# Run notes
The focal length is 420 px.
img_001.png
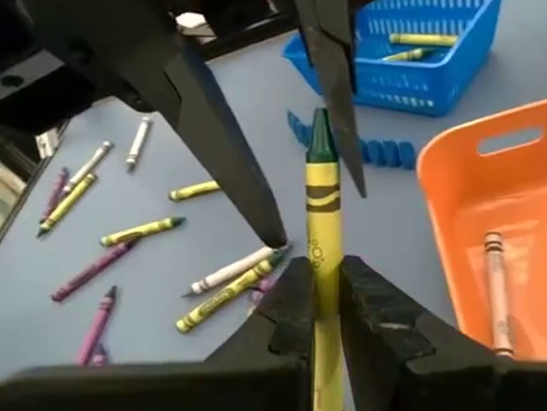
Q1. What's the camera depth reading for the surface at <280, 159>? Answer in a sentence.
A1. From where the picture was taken, the surface at <280, 159> is about 37.4 cm away.

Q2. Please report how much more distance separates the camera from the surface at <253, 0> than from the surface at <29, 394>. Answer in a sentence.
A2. In this image, the surface at <253, 0> is behind the surface at <29, 394> by roughly 10.7 cm.

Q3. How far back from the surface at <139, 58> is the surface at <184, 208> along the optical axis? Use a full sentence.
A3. The depth of the surface at <184, 208> minus the depth of the surface at <139, 58> comes out to 28.3 cm.

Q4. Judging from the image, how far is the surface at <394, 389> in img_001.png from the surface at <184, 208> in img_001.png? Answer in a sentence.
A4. The segment joining the surface at <394, 389> in img_001.png and the surface at <184, 208> in img_001.png has a length of 33.8 cm.

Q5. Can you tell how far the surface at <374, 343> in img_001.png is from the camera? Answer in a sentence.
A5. The surface at <374, 343> in img_001.png is at a depth of 7.4 cm.

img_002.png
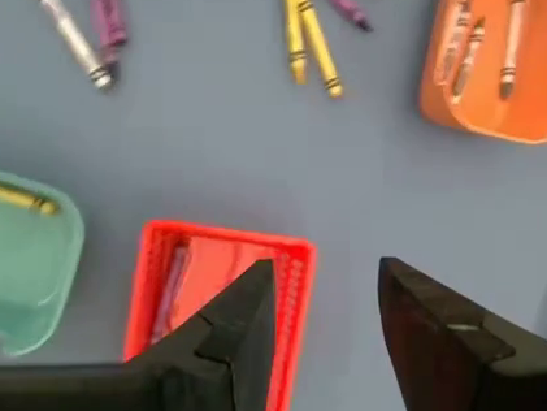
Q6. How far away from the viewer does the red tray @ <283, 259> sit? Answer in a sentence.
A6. The range from the camera to the red tray @ <283, 259> is 32.0 cm.

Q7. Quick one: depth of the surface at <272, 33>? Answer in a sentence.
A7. The surface at <272, 33> has a depth from the camera of 32.2 cm.

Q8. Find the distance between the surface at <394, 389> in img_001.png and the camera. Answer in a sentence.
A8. The surface at <394, 389> in img_001.png lies at roughly 6.6 cm from the camera.

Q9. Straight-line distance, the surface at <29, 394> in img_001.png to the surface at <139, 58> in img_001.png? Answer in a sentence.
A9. The distance separating the surface at <29, 394> in img_001.png and the surface at <139, 58> in img_001.png is roughly 8.8 cm.

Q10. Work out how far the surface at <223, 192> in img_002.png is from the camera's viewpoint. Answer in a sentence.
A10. Seen from the camera, the surface at <223, 192> in img_002.png lies at a depth of 32.6 cm.

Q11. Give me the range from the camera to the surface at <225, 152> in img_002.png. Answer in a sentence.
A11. The surface at <225, 152> in img_002.png sits 32.3 cm from the camera.

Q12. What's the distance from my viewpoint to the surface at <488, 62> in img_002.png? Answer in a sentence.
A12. The distance between the lens and the surface at <488, 62> in img_002.png is 35.9 cm.

